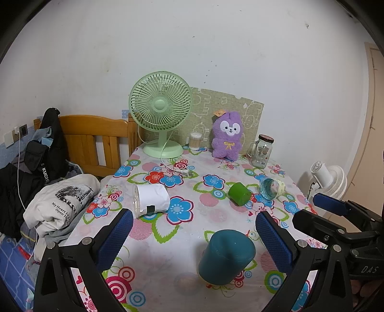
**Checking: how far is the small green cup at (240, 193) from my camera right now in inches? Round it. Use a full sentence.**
The photo places the small green cup at (240, 193) at a depth of 15 inches.

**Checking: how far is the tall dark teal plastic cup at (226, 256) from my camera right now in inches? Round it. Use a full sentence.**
The photo places the tall dark teal plastic cup at (226, 256) at a depth of 6 inches.

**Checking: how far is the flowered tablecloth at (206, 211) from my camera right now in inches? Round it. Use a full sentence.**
The photo places the flowered tablecloth at (206, 211) at a depth of 14 inches.

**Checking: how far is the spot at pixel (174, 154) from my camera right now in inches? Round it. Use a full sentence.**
The photo places the spot at pixel (174, 154) at a depth of 24 inches.

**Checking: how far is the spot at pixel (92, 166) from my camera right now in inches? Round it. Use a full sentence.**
The photo places the spot at pixel (92, 166) at a depth of 30 inches.

